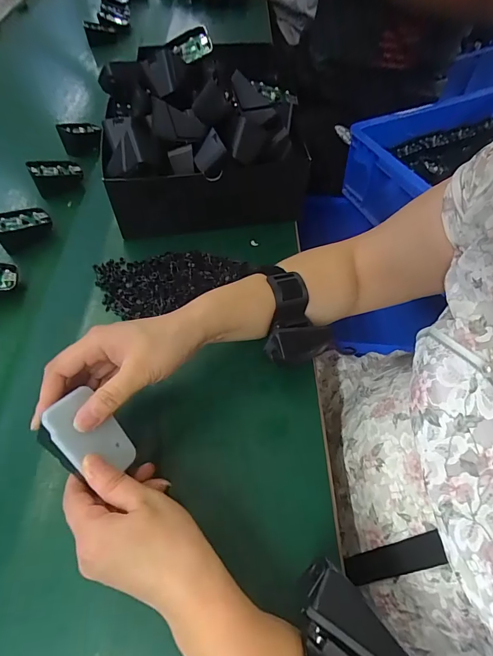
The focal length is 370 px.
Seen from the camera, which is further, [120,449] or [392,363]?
[392,363]

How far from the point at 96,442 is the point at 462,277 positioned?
0.286 meters

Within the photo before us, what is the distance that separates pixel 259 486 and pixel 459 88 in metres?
1.199

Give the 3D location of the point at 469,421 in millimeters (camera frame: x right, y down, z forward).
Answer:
(143, 60, 237)

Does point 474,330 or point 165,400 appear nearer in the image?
point 474,330

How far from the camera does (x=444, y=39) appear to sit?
674 millimetres

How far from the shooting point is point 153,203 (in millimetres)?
436

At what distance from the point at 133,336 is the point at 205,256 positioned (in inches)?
7.76

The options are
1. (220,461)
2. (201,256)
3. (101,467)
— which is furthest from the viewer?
(201,256)

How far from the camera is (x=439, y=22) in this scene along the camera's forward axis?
642 mm

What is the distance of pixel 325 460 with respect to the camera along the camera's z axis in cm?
31.8

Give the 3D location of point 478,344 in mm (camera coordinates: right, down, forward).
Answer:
(152, 11, 243)

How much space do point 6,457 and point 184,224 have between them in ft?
1.037

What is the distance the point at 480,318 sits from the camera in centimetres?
25.3

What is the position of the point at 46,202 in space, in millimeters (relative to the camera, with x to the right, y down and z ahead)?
(-277, -175, 513)

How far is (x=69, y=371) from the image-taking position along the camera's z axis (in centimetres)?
27.2

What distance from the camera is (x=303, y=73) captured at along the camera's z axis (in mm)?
776

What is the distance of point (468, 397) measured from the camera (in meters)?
0.240

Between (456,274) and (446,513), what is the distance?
160 mm

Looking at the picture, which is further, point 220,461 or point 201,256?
point 201,256

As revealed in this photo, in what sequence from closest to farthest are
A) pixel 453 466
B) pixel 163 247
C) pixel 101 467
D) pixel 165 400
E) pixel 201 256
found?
1. pixel 453 466
2. pixel 101 467
3. pixel 165 400
4. pixel 201 256
5. pixel 163 247

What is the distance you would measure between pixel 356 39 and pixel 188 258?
561 millimetres

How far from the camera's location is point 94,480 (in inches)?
9.65
